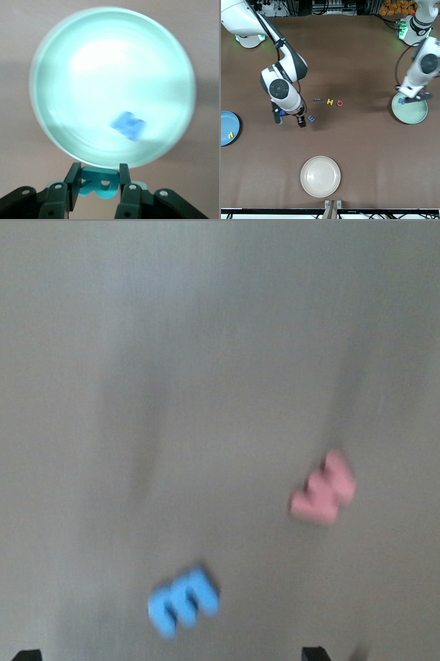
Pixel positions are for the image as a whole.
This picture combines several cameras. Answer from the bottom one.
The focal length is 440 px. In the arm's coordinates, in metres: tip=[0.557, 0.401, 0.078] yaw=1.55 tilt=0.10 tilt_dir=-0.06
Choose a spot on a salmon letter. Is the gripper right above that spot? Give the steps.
Salmon letter: at (324, 488)
Going straight down, the gripper lands at: (181, 571)
Gap right in the picture ≈ 0.076 m
Gap up in the picture ≈ 0.047 m
Picture right, in the arm's axes = (cos(yaw), sin(yaw)) = (cos(1.55), sin(1.55)) = (0.021, 1.000)
Picture up, in the arm's axes = (-sin(yaw), cos(yaw)) = (-1.000, 0.021)
Move = gap right * picture right + gap up * picture up = 0.076 * (0.021, 1.000) + 0.047 * (-1.000, 0.021) = (-0.045, 0.077) m
Target = tip + move = (0.557, 0.401) + (-0.045, 0.077) = (0.512, 0.478) m
Distance to move = sqrt((-0.045)^2 + 0.077^2) = 0.089 m
Lined up (within 0.02 m)? 0.089 >= 0.02, so no
